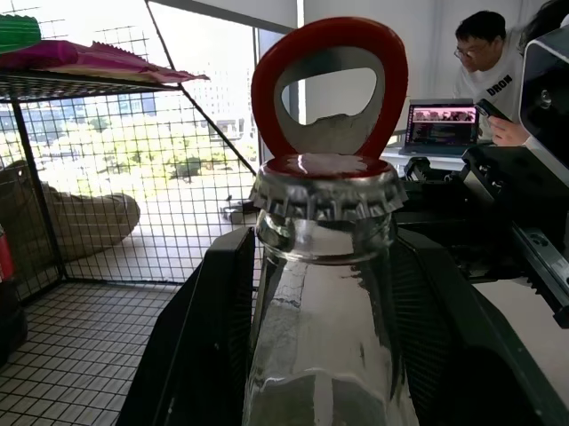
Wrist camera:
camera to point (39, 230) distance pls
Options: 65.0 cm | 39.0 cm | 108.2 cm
39.0 cm
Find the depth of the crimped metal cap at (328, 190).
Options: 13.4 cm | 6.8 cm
6.8 cm
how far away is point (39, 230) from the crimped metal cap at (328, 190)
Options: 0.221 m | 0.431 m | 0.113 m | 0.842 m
0.431 m
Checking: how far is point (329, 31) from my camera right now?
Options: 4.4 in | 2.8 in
2.8 in
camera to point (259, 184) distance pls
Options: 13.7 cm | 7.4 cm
7.4 cm
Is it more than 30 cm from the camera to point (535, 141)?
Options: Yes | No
No
